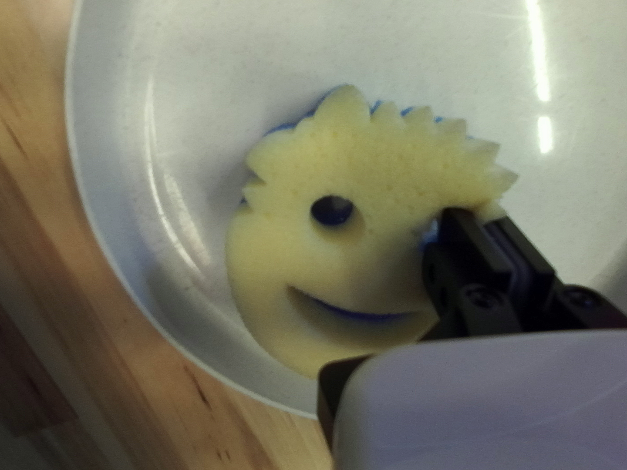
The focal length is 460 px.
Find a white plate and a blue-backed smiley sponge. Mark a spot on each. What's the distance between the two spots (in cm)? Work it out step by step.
White plate: at (560, 72), depth ≈ 17.8 cm
Blue-backed smiley sponge: at (362, 170), depth ≈ 14.5 cm
Difference in the image plane ≈ 9.2 cm
Depth difference = 17.8 − 14.5 = 3.3 cm
Straight-line distance = √(difference in the image plane² + depth difference²) = √(9.2² + 3.3²) = 9.8 cm
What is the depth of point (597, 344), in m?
0.077
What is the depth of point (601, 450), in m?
0.061
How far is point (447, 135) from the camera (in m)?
0.139
